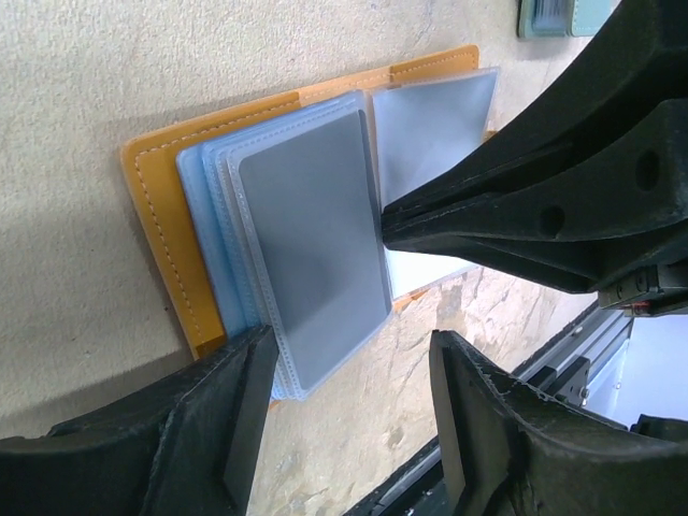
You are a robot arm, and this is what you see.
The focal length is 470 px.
<question>Does point (337, 79) sit beyond the 9 centimetres mark from the camera?</question>
<answer>Yes.</answer>
<question>From the camera, how far is point (266, 131), in cm? A rough figure will do. Digits only.</question>
<answer>13</answer>
<question>the camera and point (253, 135) less than 7 centimetres apart?</question>
<answer>No.</answer>
<question>At what distance from the camera does point (162, 101) appear, in cm? A rough figure will do. Digits only.</question>
<answer>12</answer>
<question>whether point (428, 488) is farther from the viewer than point (653, 226)</question>
<answer>Yes.</answer>
<question>From where this photo was taken, how far away is point (444, 98), in cm? A rough figure will do. Digits only.</question>
<answer>19</answer>
